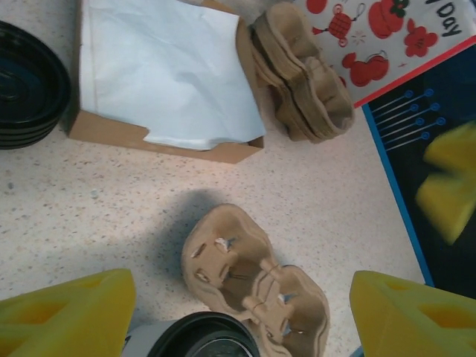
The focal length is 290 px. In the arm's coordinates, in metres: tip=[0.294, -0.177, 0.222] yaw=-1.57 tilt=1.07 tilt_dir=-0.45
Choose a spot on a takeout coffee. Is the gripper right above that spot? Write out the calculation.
Takeout coffee: at (204, 338)
Where the gripper would land: (87, 299)
Error right in the image ≈ 0.044 m
Error up in the image ≈ -0.022 m
Image right, in the arm's axes = (cos(yaw), sin(yaw)) = (cos(-1.57), sin(-1.57)) = (0.001, -1.000)
Image up, in the arm's axes = (-sin(yaw), cos(yaw)) = (1.000, 0.001)
Move = error right × image right + error up × image up = 0.044 × (0.001, -1.000) + (-0.022) × (1.000, 0.001) = (-0.022, -0.044) m
Target = tip + move = (0.294, -0.177) + (-0.022, -0.044) = (0.272, -0.221) m
Length of the move = √((-0.022)² + (-0.044)²) = 0.049 m
Lined up (within 0.02 m)? 0.049 ≥ 0.02, so no
